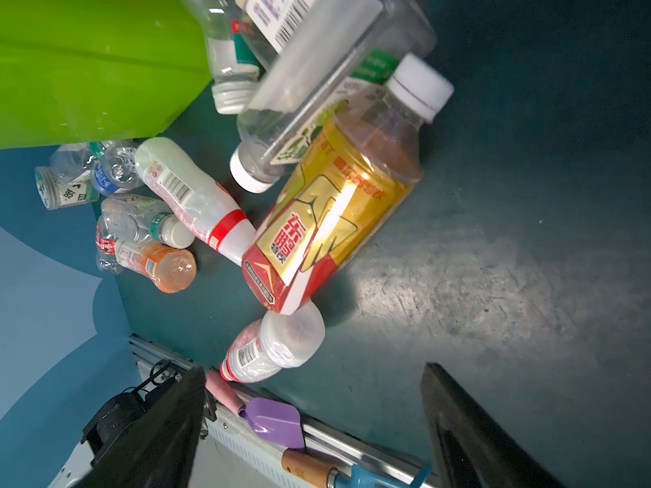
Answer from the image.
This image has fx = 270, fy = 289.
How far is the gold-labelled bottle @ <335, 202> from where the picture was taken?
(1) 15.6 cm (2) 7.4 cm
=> 1
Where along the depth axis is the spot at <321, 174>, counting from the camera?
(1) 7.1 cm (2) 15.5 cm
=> 2
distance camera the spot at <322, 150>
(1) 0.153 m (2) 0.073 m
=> 1
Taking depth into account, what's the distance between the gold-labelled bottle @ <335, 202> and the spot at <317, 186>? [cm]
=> 1.4 cm
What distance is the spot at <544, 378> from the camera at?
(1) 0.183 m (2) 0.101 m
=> 1
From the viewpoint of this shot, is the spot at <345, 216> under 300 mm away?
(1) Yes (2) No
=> 1
